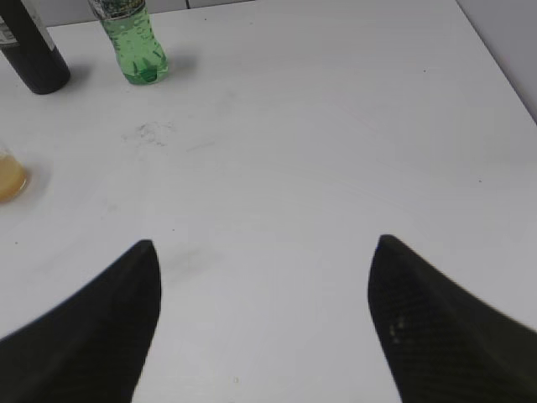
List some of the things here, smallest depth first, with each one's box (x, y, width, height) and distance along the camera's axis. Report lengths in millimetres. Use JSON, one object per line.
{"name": "black bottle", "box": [0, 0, 70, 94], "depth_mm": 497}
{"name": "green glass bottle", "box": [89, 0, 79, 85], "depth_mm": 516}

